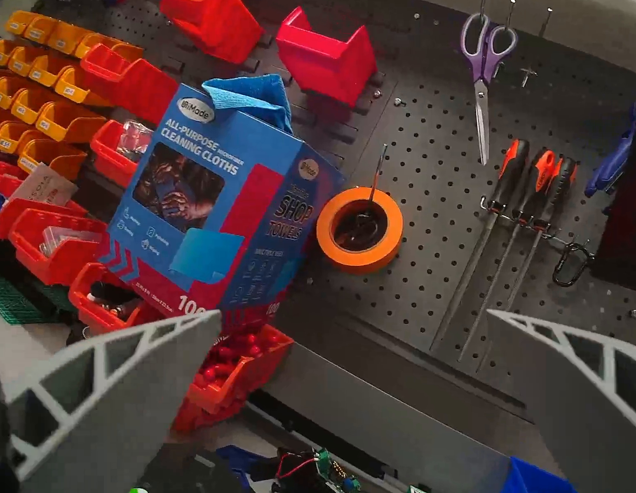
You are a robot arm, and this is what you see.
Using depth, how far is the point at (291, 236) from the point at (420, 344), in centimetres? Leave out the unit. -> 23.1
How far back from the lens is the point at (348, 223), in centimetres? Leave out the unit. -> 56.4
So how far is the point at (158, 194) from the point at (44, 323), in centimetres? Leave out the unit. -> 32.3
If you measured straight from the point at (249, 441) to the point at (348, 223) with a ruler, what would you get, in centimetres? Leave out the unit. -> 34.0
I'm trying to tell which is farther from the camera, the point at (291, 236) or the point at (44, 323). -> point at (44, 323)
